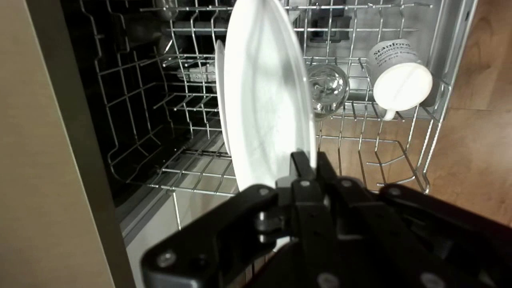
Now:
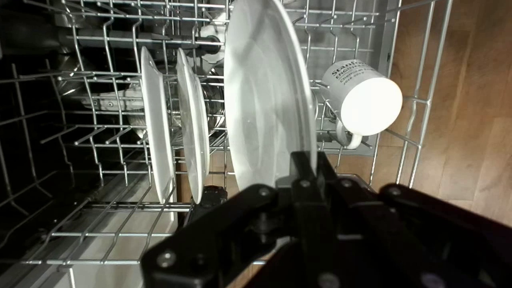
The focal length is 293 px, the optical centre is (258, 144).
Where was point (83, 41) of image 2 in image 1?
[177, 31]
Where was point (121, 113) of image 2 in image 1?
[204, 85]
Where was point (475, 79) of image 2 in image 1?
out of view
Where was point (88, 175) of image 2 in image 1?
[183, 129]
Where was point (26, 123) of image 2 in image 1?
[143, 92]
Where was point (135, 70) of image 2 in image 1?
[213, 52]
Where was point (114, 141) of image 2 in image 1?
[200, 106]
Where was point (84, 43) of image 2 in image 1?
[178, 32]
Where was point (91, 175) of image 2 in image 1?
[184, 129]
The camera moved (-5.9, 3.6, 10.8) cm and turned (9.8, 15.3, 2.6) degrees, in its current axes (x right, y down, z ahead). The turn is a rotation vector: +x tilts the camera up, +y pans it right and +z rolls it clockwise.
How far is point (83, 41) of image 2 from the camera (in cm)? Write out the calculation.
Same point in image 1: (177, 31)
Lens distortion: small
With the camera's turn undone = (177, 31) rotated by (-9.8, -15.3, -2.6) degrees = (86, 82)
Shift in y = 82 − 41 = 41 px
Pixels from centre = 82 − 144 = -62 px
Depth = (focal length × move down − pixels from centre × move ahead) ÷ shift = (293 × 3.6 − (-62) × 10.8) ÷ 41 = (1054.8 − (-669.6)) ÷ 41 = 1724.4 ÷ 41 = 42.1 cm
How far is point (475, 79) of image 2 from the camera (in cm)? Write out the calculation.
Same point in image 1: out of view, so can't triangulate
Depth by eye ≈ 106.3 cm
